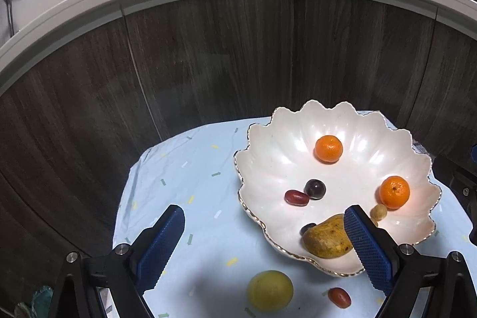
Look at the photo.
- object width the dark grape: 0.030 meters
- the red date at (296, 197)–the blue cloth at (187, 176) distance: 0.176 meters
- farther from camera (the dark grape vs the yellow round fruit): the dark grape
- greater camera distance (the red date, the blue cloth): the blue cloth
